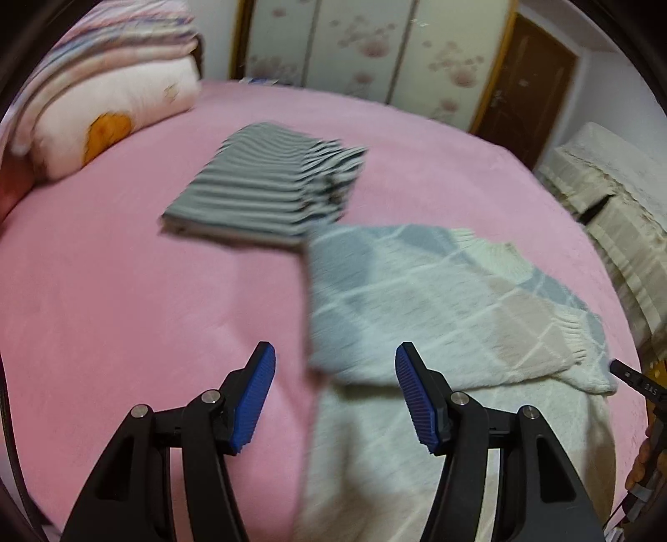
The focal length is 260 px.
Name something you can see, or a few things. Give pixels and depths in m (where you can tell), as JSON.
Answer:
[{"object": "sweater", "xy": [438, 292], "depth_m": 0.229}, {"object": "folded grey-striped garment", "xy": [267, 184], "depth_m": 0.289}, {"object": "flowered wardrobe", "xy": [354, 50]}, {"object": "brown door", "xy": [530, 84]}]

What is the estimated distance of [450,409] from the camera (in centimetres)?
7.1

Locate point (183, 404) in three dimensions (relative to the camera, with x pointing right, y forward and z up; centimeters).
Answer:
(-10.9, 14.8, -8.8)

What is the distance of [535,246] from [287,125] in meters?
0.672

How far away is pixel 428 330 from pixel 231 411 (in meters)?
0.176

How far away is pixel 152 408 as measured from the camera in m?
0.138

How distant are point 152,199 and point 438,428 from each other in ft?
1.383

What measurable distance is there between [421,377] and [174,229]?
30.5 cm

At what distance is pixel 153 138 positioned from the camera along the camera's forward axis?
46.5 centimetres

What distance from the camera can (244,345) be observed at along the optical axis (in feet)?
0.633

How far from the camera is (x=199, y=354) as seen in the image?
179 mm

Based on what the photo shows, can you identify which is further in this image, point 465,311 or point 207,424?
point 465,311

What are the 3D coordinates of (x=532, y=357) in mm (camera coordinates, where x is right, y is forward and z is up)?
(210, 200, -78)

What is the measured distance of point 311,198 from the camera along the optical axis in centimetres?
27.3

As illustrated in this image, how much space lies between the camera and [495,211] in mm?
443

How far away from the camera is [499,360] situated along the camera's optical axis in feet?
0.649

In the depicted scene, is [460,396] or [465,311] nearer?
[460,396]

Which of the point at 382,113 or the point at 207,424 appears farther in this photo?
the point at 382,113
